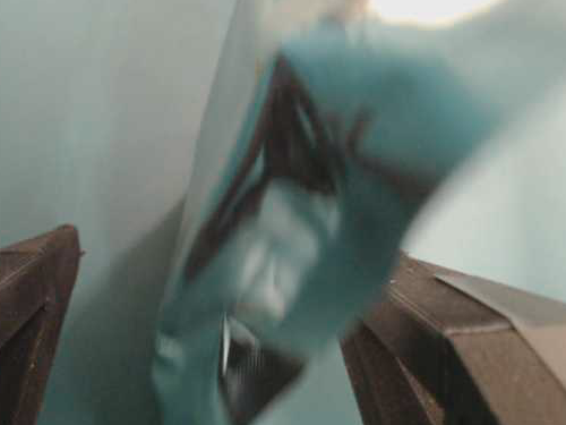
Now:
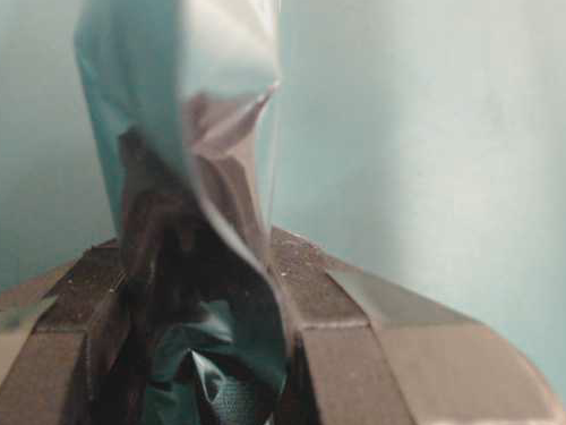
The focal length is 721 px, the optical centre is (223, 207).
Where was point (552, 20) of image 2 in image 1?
[529, 127]
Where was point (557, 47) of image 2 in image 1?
[533, 151]
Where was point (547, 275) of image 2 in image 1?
hidden
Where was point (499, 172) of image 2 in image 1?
[479, 257]
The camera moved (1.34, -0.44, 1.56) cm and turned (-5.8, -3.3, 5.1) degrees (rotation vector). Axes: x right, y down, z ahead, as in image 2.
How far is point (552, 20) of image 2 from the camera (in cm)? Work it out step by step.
Same point in image 1: (529, 127)
Lens distortion: small
Without the rotation = (529, 127) rotated by (5.8, 3.3, -5.1) degrees = (573, 19)
Shift in x = 573 - 552 = 21 px
Pixels from centre = 573 - 223 = 350 px
Depth = (focal length * move right - pixels from centre * move ahead) / shift = (721 * 1.34 - 350 * 1.56) / 21 = (966.14 - 546) / 21 = 420.14 / 21 = 20.0 cm
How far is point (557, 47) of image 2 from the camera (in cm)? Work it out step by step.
Same point in image 1: (533, 151)
Lens distortion: small
Without the rotation = (533, 151) rotated by (5.8, 3.3, -5.1) degrees = (579, 44)
Shift in x = 579 - 557 = 22 px
Pixels from centre = 579 - 223 = 356 px
Depth = (focal length * move right - pixels from centre * move ahead) / shift = (721 * 1.34 - 356 * 1.56) / 22 = (966.14 - 555.36) / 22 = 410.78 / 22 = 18.7 cm
